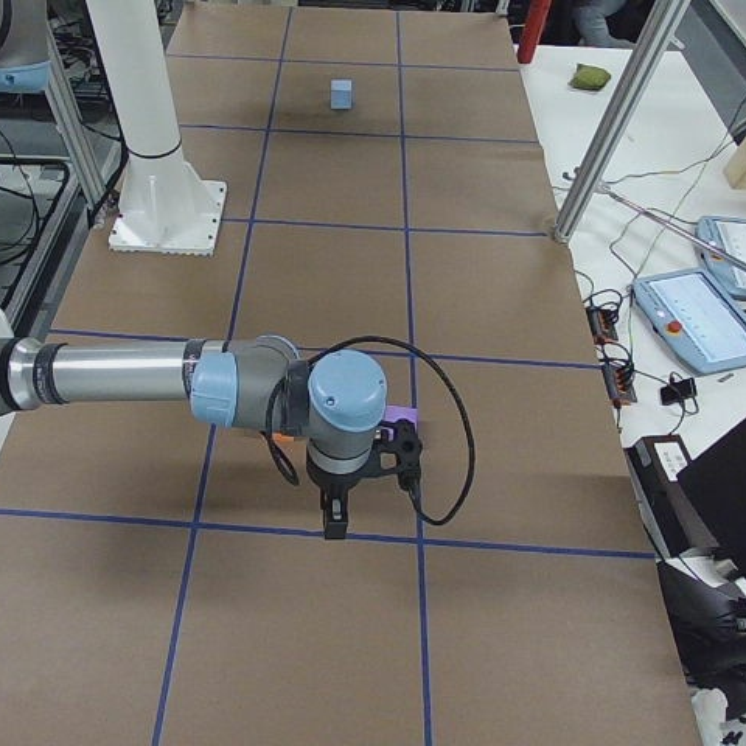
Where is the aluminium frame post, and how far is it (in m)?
(658, 28), 1.017 m
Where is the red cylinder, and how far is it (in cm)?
(533, 25), 202.5 cm
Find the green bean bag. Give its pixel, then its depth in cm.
(588, 76), 201.8 cm
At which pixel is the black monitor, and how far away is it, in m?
(732, 611), 0.987 m
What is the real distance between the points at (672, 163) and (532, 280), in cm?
86.6
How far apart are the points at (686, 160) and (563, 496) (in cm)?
136.8
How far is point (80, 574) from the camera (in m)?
0.973
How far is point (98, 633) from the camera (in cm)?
91.9
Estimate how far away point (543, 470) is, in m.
1.082
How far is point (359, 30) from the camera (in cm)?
206.9
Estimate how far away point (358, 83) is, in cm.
186.1
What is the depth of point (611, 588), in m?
0.959
